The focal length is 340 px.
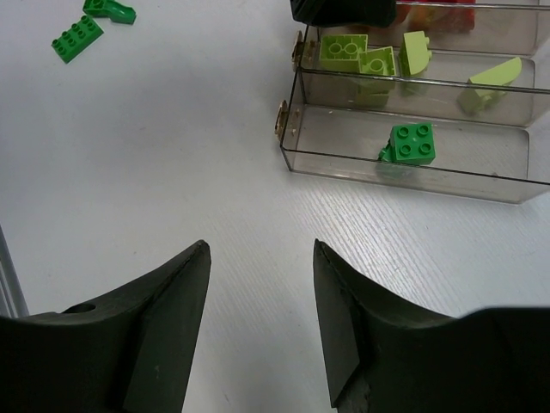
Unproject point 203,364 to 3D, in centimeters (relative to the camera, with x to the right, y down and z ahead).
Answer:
(-6.9, 14.6, 31.9)

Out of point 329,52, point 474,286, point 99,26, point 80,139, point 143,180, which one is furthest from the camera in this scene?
point 99,26

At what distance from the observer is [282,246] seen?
0.334 m

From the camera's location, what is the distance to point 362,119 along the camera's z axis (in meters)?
0.351

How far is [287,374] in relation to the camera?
0.305 meters

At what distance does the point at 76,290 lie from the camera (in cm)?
35.9

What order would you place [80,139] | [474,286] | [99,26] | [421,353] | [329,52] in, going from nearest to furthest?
[421,353]
[474,286]
[329,52]
[80,139]
[99,26]

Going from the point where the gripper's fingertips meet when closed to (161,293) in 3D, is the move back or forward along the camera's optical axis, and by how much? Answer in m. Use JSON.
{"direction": "back", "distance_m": 0.061}

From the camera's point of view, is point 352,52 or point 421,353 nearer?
point 421,353

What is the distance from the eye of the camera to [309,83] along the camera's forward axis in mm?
324

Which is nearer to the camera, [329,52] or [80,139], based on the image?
[329,52]

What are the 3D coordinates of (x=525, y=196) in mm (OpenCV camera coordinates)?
(216, -13, 288)

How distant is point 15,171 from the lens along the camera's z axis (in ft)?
1.346

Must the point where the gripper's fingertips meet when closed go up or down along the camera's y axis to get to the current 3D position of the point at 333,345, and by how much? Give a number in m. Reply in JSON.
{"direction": "down", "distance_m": 0.024}

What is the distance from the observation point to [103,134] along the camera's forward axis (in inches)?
15.76

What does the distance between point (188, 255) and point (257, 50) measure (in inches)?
13.32

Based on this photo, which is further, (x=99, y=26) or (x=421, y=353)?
(x=99, y=26)

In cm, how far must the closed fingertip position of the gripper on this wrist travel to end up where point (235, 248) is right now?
19.6

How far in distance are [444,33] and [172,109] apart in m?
0.300

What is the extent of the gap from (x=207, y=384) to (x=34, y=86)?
43.0 centimetres

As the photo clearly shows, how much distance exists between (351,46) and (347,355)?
342mm

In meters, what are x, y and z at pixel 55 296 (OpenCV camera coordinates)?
(-0.239, 0.092, 0.361)

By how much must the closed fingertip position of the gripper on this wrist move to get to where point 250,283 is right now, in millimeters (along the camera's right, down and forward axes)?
(-18, 54, 181)

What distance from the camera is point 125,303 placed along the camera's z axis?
80mm

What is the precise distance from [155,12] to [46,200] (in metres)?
0.273

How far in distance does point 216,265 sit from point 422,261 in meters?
0.197

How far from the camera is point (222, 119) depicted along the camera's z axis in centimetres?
37.8
